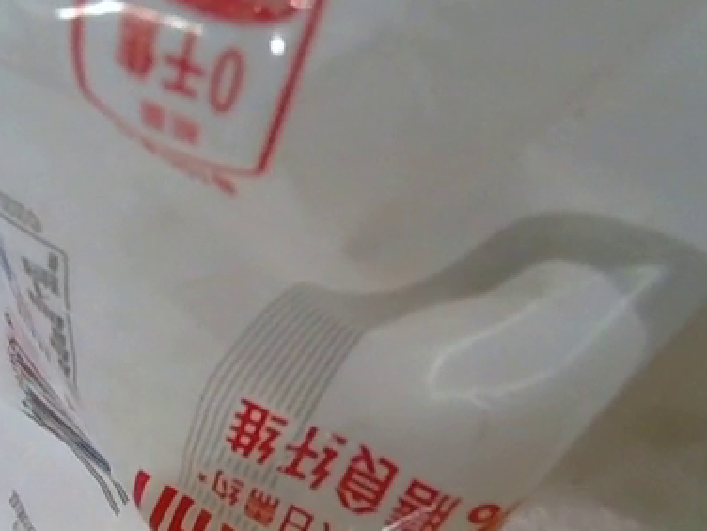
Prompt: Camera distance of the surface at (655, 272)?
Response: Around 80 mm.

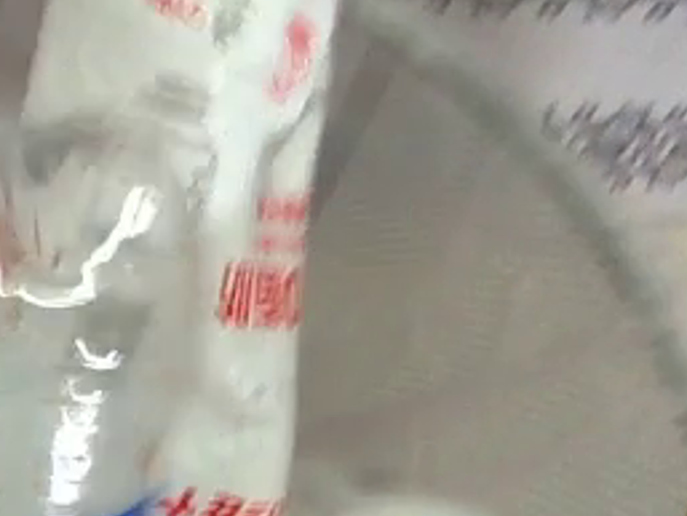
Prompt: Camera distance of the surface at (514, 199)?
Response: Around 275 mm.

